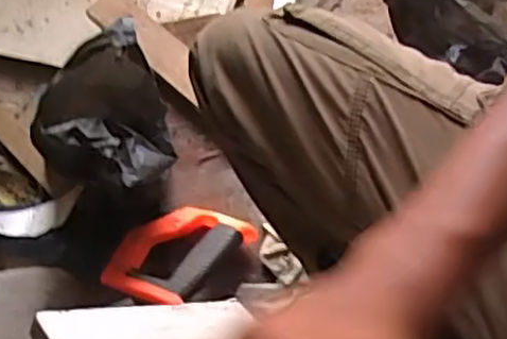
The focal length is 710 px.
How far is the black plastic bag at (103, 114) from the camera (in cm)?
76.3
